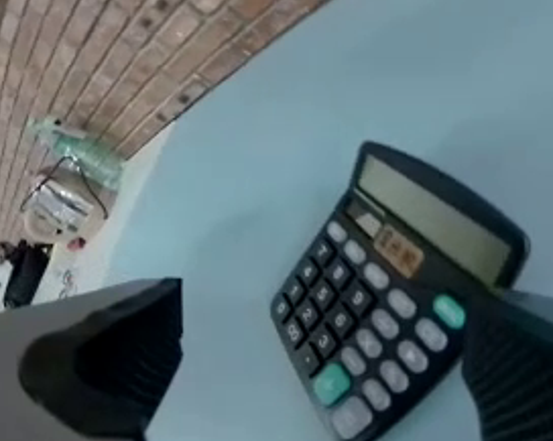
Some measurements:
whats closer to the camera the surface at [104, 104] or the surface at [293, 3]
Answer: the surface at [293, 3]
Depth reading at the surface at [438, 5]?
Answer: Maybe 0.253m.
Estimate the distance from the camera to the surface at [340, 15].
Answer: Its depth is about 0.391m.
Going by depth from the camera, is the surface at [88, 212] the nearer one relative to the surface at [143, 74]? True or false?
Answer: False
